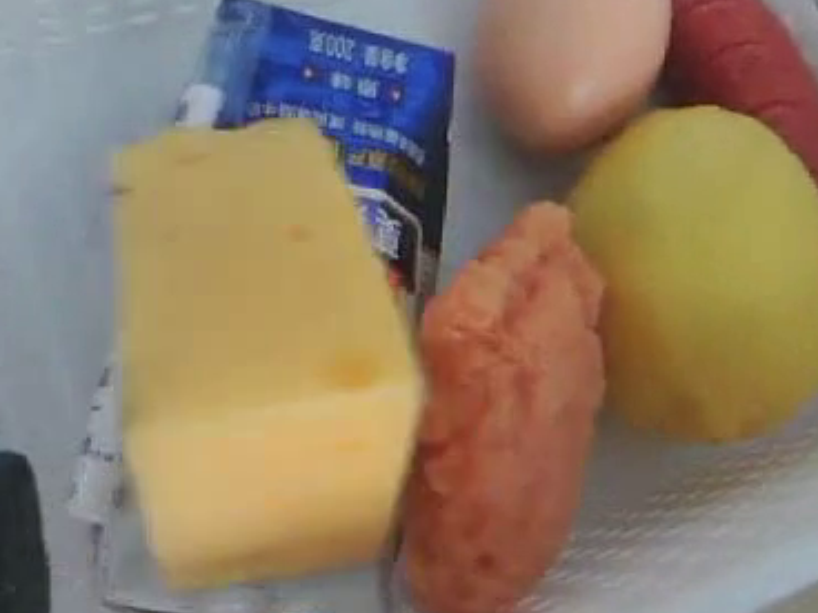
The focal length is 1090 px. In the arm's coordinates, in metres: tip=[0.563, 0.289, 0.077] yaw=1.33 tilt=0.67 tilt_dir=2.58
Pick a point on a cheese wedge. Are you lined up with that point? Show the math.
Cheese wedge: at (265, 349)
Spot straight below the gripper: (382, 523)
Offset right in the picture ≈ -0.019 m
Offset up in the picture ≈ 0.020 m
Picture right, in the arm's axes = (cos(yaw), sin(yaw)) = (cos(1.33), sin(1.33)) = (0.238, 0.971)
Picture up, in the arm's axes = (-sin(yaw), cos(yaw)) = (-0.971, 0.238)
Move = offset right × picture right + offset up × picture up = -0.019 × (0.238, 0.971) + 0.020 × (-0.971, 0.238) = (-0.024, -0.014) m
Target = tip + move = (0.563, 0.289) + (-0.024, -0.014) = (0.539, 0.275) m
Distance to move = √((-0.024)² + (-0.014)²) = 0.028 m
Lined up (within 0.02 m)? 0.028 ≥ 0.02, so no
